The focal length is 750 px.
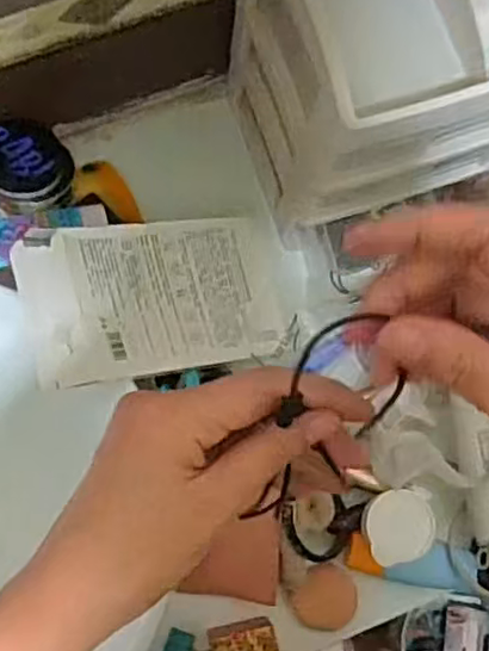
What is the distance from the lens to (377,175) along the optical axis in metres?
0.569

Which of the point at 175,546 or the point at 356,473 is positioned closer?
the point at 175,546

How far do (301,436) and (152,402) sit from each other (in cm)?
6.1

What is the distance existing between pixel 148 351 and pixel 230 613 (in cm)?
23.7

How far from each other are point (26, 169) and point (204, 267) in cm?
16.0

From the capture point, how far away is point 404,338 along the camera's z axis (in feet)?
0.815

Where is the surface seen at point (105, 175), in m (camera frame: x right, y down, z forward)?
(-0.128, -0.136, 0.703)

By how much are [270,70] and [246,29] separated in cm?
4.1

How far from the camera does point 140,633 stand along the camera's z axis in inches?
21.78

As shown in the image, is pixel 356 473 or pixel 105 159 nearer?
pixel 356 473

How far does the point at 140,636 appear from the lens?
1.816ft

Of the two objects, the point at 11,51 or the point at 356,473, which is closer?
the point at 11,51

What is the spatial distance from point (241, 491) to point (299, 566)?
349 mm

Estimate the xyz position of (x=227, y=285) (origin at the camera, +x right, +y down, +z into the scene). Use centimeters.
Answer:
(-1.5, -3.2, 63.1)

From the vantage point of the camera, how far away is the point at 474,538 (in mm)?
625

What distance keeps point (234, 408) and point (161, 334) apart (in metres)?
0.312

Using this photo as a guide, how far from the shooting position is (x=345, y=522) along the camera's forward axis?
0.620 metres

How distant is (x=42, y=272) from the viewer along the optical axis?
0.575m

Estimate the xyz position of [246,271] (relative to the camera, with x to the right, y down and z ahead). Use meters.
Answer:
(0.001, -0.045, 0.642)

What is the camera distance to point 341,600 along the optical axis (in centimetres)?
61.7

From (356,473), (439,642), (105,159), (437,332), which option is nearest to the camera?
(437,332)

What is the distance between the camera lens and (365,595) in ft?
2.038

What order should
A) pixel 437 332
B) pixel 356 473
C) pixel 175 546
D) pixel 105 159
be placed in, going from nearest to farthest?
pixel 437 332, pixel 175 546, pixel 356 473, pixel 105 159
